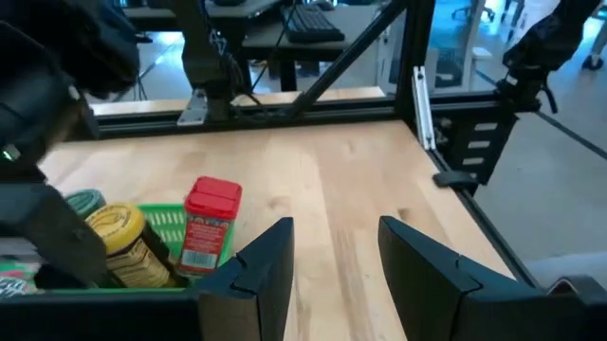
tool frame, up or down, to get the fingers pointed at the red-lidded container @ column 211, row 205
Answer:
down
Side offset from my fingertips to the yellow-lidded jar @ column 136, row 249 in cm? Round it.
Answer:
15 left
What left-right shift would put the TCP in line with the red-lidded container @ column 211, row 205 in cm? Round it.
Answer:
9 left
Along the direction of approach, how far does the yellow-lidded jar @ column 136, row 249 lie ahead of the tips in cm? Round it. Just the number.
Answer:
11
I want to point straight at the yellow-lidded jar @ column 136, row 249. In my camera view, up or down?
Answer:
down
